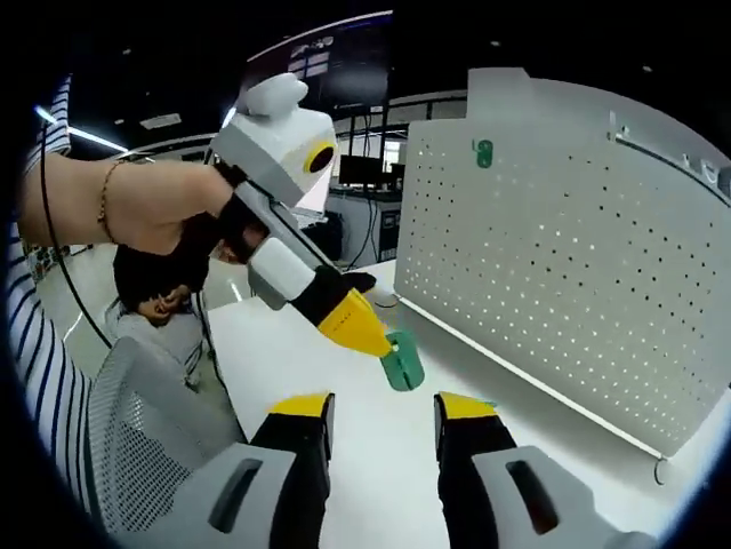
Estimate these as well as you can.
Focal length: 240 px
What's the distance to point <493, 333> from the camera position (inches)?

14.1

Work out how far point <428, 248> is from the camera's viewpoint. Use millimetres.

432

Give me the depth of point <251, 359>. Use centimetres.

32.6

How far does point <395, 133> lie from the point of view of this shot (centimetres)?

407.5

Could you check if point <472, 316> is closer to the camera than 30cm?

no

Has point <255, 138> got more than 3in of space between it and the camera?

yes

